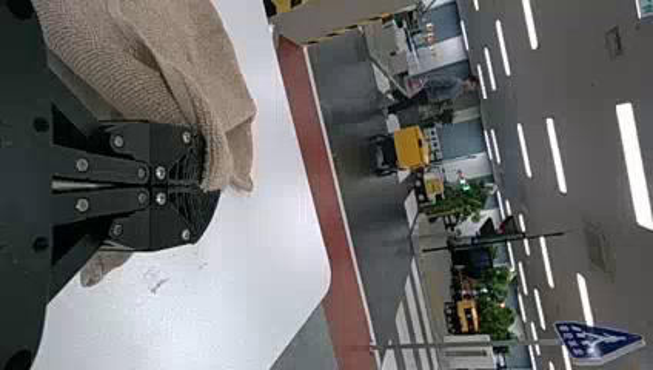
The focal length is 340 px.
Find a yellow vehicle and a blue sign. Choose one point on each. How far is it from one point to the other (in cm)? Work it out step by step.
Yellow vehicle: pixel (402, 148), depth ~ 468.7 cm
Blue sign: pixel (596, 344), depth ~ 237.5 cm
Offset in the image plane ~ 187.2 cm
Depth offset = 468.7 - 237.5 = 231.2 cm
Total distance = sqrt(offset in the image plane**2 + depth offset**2) = sqrt(187.2**2 + 231.2**2) = 297.5 cm
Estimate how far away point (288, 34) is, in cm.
263.7
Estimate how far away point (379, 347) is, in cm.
304.4
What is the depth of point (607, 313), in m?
4.78
